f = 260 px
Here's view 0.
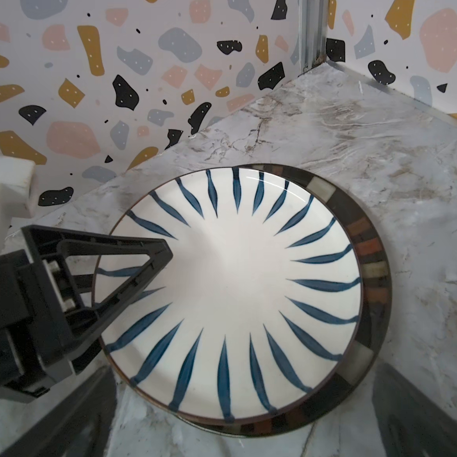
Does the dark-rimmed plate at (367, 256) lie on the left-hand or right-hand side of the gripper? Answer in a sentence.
To line up with the dark-rimmed plate at (367, 256), the gripper must shift right.

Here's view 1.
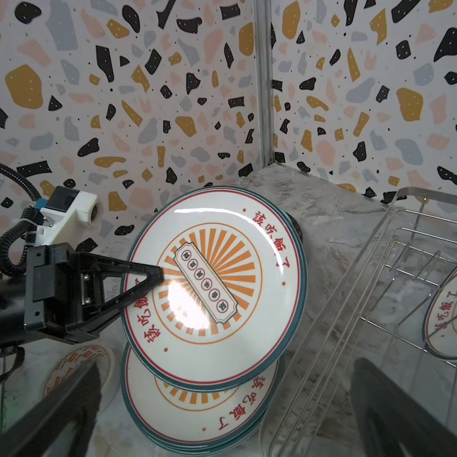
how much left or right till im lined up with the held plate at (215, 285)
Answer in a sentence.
To be in line with the held plate at (215, 285), the fingertips should slide 0.9 cm to the left.

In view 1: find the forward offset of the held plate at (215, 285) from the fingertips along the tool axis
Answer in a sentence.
The held plate at (215, 285) lies ahead of the gripper tips, along the gripper axis, by 13.6 cm.

